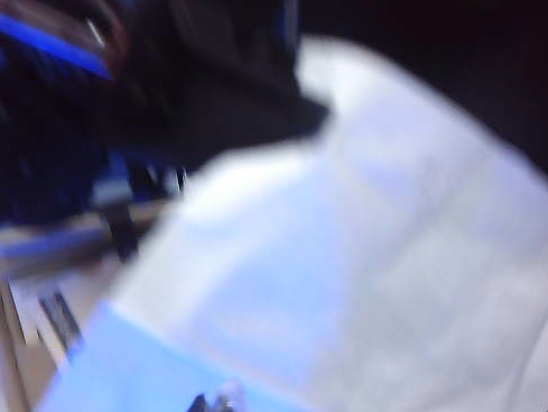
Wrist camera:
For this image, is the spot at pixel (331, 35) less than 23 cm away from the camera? no
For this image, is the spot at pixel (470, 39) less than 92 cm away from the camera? yes
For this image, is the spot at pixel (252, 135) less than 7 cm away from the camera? no
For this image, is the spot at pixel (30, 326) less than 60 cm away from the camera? yes
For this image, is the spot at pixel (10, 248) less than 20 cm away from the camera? no
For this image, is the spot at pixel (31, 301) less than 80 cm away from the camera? yes
